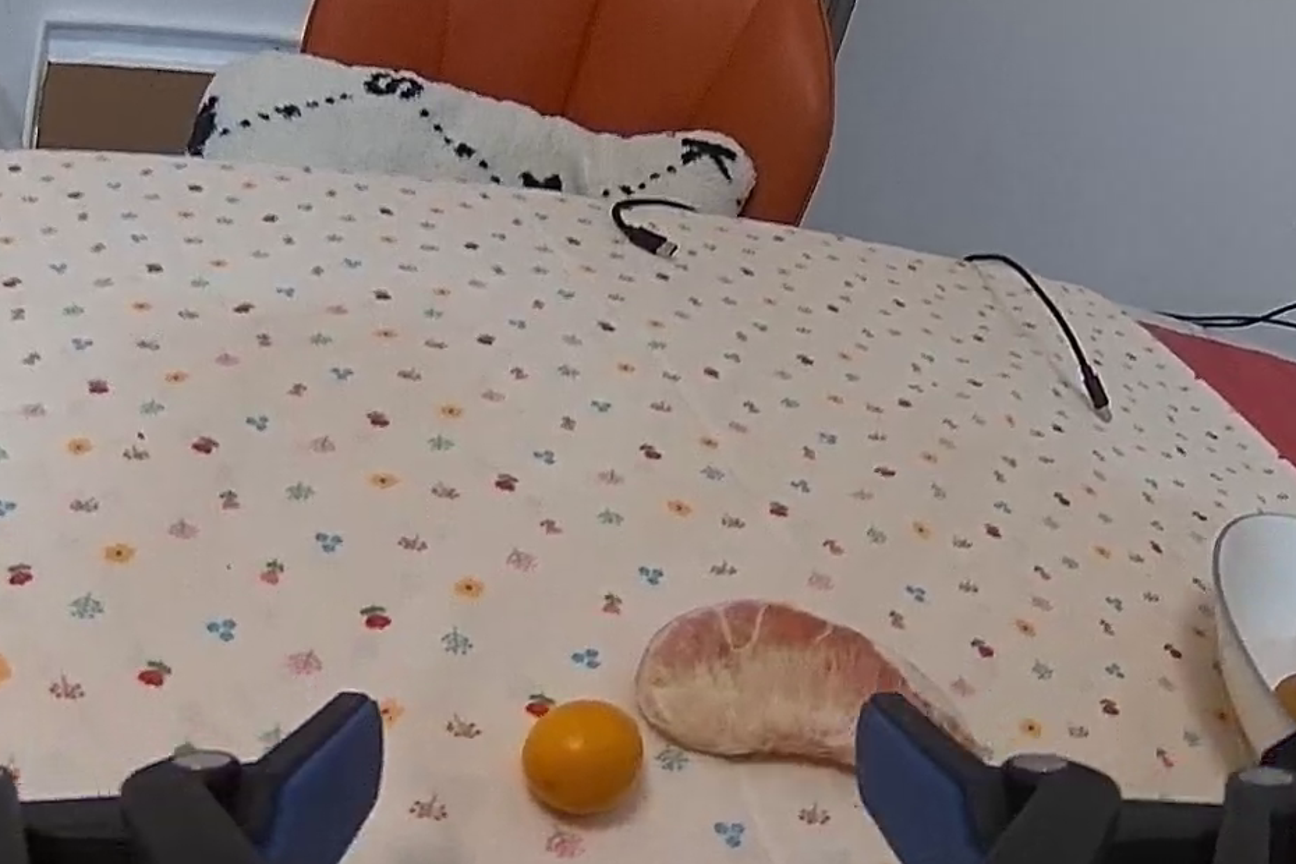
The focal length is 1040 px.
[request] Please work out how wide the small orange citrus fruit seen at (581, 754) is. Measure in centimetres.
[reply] Around 2.5 centimetres
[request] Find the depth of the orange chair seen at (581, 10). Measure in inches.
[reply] Around 34.9 inches
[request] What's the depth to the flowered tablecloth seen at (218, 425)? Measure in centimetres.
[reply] Around 28.4 centimetres
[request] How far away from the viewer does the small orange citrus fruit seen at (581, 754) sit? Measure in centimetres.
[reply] Around 20.1 centimetres
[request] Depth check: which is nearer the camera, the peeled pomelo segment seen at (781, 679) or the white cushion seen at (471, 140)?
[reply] The peeled pomelo segment
